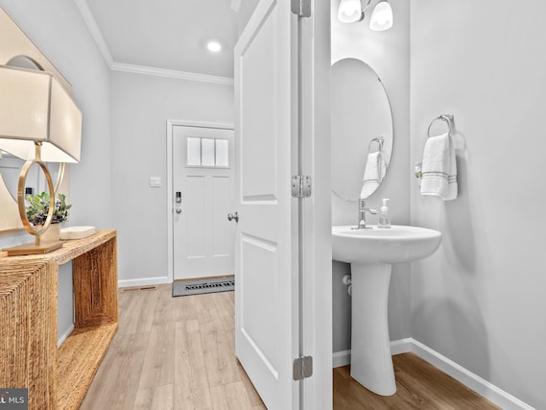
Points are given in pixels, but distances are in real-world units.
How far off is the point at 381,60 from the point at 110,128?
9.05ft

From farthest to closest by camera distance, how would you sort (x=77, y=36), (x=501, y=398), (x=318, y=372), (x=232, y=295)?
(x=232, y=295) > (x=77, y=36) > (x=501, y=398) > (x=318, y=372)

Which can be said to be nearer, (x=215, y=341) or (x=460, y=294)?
(x=460, y=294)

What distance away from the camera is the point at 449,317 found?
65.8 inches

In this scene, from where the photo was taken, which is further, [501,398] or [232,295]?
[232,295]

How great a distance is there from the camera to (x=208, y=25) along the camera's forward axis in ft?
8.51

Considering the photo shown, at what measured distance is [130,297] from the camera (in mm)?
2944

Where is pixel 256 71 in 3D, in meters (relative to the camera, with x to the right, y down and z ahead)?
(-0.08, -0.65, 1.45)

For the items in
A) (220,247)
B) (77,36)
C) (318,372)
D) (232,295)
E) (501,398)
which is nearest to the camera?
(318,372)

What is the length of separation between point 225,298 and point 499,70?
8.69 feet

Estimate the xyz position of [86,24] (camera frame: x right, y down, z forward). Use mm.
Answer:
(-1533, -1484, 2430)

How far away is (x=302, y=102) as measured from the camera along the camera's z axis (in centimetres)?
112

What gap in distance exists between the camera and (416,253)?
4.32 feet

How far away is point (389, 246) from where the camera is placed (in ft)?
4.13

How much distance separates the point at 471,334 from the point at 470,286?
242 mm

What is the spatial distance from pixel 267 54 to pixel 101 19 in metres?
2.04

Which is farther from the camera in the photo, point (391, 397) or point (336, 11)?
point (336, 11)

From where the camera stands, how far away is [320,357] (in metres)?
1.12

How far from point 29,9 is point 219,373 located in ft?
7.13

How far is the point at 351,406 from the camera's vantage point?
1408 millimetres

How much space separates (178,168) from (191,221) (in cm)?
64

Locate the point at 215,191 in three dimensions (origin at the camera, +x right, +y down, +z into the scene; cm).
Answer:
(-71, -17, 366)

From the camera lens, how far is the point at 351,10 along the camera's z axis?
166 centimetres
